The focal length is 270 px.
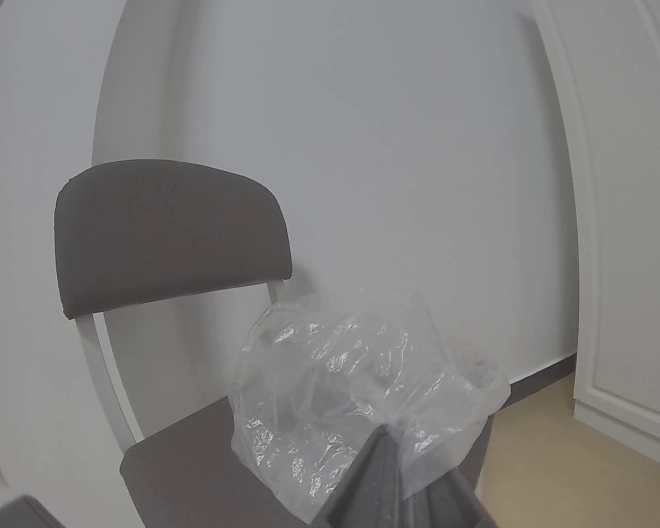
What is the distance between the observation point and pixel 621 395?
1.342 ft

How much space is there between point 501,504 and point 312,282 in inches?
28.46

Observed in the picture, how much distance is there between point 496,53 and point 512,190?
0.52 meters

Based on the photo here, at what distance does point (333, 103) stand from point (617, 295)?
90.1 cm

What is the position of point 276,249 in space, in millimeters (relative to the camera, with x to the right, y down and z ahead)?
(-101, -27, 527)

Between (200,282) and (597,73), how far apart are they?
0.99m

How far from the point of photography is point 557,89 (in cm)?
53.5

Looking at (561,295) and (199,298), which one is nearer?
(199,298)

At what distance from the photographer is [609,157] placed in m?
0.42

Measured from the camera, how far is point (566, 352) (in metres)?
0.80

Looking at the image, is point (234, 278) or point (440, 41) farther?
point (440, 41)

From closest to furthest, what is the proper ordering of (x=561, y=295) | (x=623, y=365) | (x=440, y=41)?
(x=623, y=365) → (x=440, y=41) → (x=561, y=295)

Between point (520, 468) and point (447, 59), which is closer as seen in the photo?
point (520, 468)

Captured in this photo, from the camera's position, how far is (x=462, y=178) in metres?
0.72

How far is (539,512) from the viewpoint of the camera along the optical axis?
1.117 feet

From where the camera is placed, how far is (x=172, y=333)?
2.040 ft

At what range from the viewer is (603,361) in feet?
1.57

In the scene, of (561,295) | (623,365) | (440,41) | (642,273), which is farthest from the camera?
(561,295)

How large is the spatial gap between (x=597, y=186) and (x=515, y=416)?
784 mm

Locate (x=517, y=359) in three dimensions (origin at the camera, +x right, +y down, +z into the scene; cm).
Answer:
(63.9, 33.1, 76.5)

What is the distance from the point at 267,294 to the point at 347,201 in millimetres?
301

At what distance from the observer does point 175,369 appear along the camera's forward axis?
23.91 inches

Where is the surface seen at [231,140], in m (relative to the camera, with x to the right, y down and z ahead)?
(-0.252, -0.302, 0.660)
